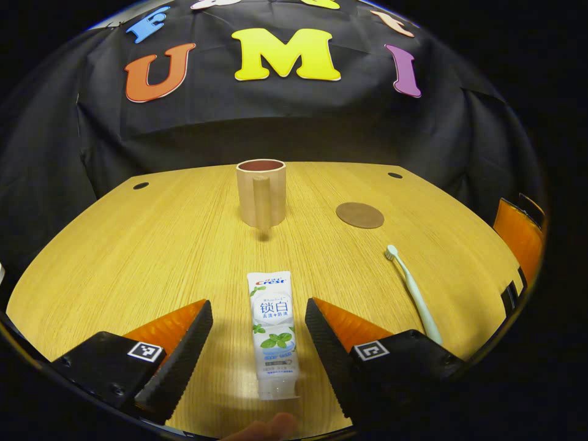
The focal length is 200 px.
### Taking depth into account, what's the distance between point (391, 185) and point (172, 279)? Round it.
0.56 metres

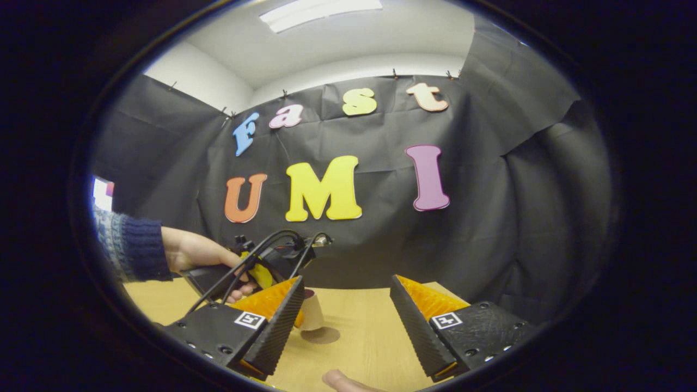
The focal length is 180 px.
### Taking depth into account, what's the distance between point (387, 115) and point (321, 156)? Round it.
0.28 metres

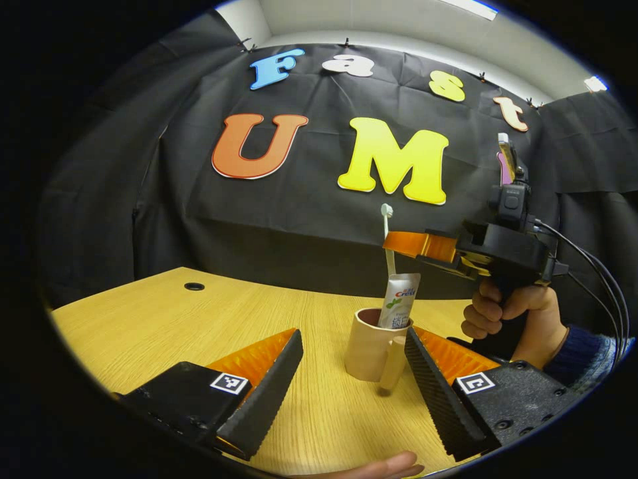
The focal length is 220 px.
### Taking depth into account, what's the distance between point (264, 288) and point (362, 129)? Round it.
0.60 metres

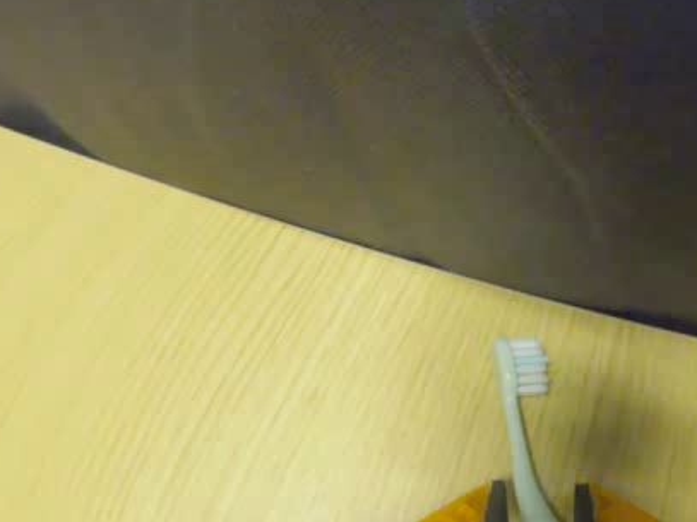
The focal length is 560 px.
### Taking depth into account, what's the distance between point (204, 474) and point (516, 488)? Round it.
0.10 metres

